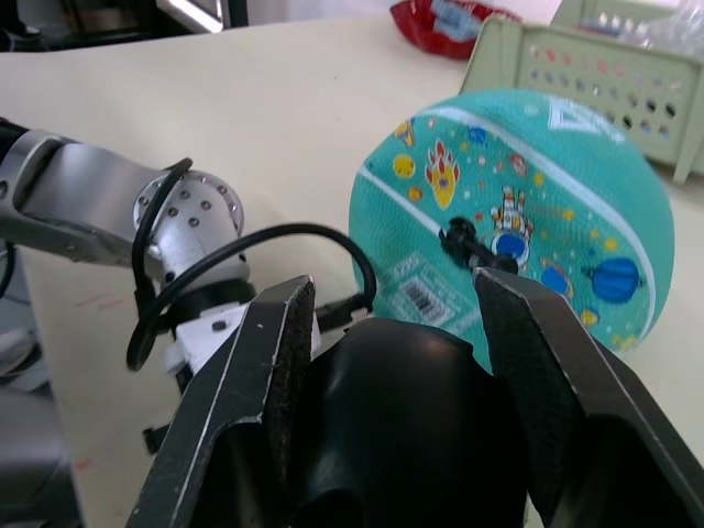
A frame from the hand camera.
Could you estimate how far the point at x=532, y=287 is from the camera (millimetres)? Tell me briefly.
The estimated depth of the point at x=532, y=287 from the camera is 80 millimetres.
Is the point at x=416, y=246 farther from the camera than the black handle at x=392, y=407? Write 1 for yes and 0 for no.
1
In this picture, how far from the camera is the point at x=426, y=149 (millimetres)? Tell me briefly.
Seen from the camera, the point at x=426, y=149 lies at a depth of 232 millimetres.
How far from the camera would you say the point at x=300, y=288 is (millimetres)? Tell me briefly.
The distance between the lens and the point at x=300, y=288 is 87 millimetres.
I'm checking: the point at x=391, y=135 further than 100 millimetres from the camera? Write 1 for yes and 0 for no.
1
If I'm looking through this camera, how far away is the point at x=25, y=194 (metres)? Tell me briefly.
The camera is separated from the point at x=25, y=194 by 0.213 metres.
